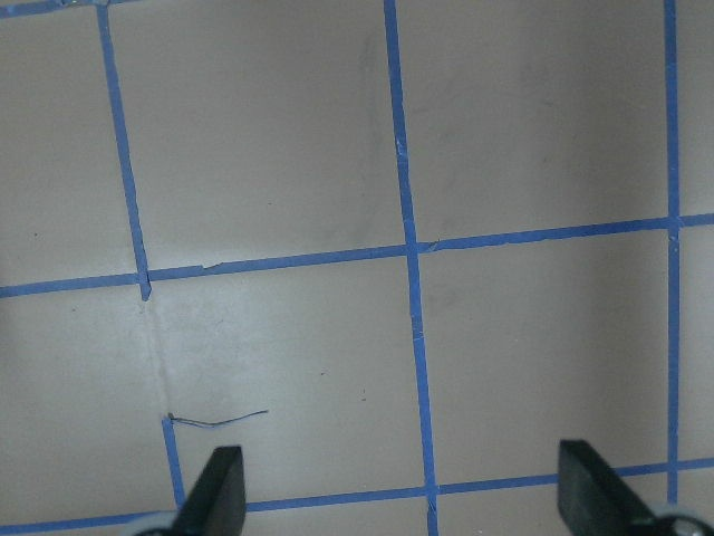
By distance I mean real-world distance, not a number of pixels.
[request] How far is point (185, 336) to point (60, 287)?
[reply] Around 12.2 centimetres
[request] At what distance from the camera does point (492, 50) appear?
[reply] Around 44.5 centimetres
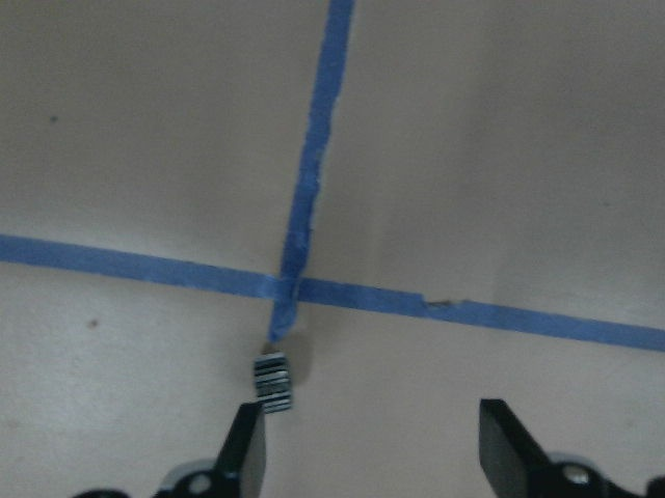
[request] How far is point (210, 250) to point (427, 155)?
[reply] Around 9.1 centimetres
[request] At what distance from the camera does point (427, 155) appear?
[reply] Around 18.8 centimetres
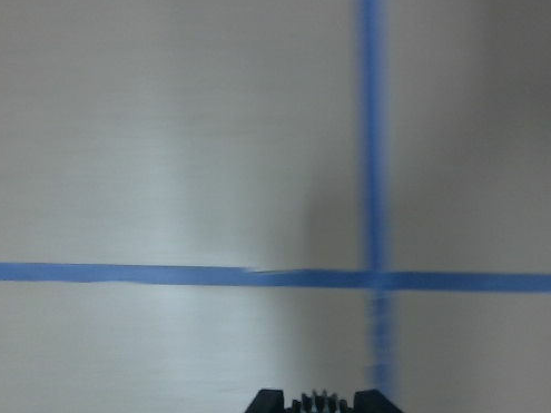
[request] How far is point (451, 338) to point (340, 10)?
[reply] Around 16.5 centimetres
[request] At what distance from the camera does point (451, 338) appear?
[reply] Around 25.5 centimetres
